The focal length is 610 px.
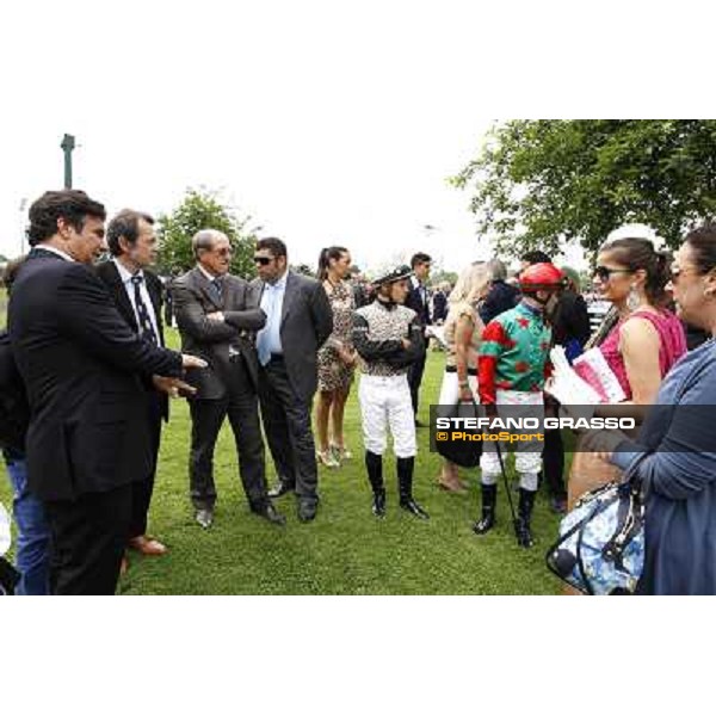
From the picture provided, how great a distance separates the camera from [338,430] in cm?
566

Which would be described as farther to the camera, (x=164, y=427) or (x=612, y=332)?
(x=164, y=427)

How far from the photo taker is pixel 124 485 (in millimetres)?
2420

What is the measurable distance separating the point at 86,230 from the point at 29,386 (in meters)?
0.64

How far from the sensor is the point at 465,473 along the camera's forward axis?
5.29 metres

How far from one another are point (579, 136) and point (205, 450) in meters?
7.43

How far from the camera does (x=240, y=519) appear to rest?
13.6ft

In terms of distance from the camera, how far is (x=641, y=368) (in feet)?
7.33

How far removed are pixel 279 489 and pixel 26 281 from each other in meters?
2.89

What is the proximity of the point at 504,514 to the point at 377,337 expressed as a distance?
1560mm

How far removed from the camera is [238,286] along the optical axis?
3.95 meters

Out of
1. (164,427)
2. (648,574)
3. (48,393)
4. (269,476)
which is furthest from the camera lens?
(164,427)

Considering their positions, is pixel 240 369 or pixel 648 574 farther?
pixel 240 369

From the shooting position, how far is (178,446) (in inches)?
229

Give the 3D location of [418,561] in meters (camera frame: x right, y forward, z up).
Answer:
(0.35, 3.57, -1.19)

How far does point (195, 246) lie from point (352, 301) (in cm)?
189

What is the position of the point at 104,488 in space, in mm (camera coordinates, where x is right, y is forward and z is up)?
(-962, 2316, -496)

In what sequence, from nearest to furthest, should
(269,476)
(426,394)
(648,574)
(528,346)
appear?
(648,574)
(528,346)
(269,476)
(426,394)

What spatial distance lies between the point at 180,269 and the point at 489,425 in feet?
10.8

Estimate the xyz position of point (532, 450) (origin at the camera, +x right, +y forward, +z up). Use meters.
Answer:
(1.10, 3.84, -0.58)

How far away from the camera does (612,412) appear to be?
2.38 metres

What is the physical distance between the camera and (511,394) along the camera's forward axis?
372 centimetres

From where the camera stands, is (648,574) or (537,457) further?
(537,457)
